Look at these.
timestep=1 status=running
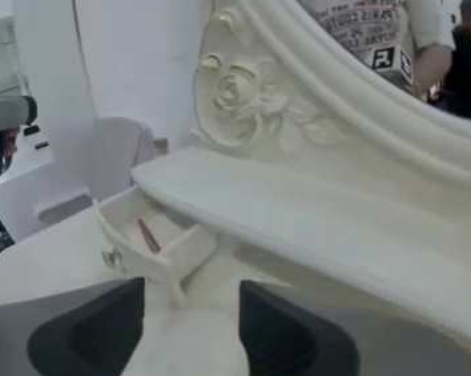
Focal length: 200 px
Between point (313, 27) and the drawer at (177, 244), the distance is 9.6 inches.
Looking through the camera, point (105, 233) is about 7.6 inches away.
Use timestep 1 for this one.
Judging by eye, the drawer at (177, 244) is 7.2 inches from the camera.
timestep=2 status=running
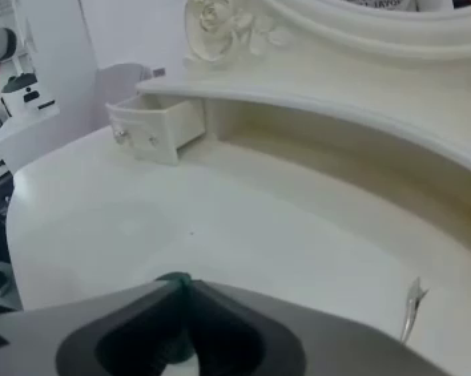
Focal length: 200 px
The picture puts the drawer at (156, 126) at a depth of 9.0 inches.
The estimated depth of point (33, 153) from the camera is 25.0 inches.
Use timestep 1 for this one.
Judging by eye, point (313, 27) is 6.2 inches from the camera.
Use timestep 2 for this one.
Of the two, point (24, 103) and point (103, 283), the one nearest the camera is point (103, 283).
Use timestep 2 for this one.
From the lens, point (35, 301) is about 4.3 inches away.
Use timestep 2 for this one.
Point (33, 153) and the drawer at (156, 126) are 36.6 inches apart.
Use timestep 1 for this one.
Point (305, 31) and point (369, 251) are 7.8 inches apart.
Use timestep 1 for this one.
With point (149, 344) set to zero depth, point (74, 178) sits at 22.9 inches.
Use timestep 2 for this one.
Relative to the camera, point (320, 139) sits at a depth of 11.9 inches.
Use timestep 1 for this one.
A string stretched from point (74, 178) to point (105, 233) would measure 32.0 inches.
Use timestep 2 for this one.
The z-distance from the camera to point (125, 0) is 16.0 inches.
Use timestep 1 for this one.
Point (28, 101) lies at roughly 3.8 inches from the camera.
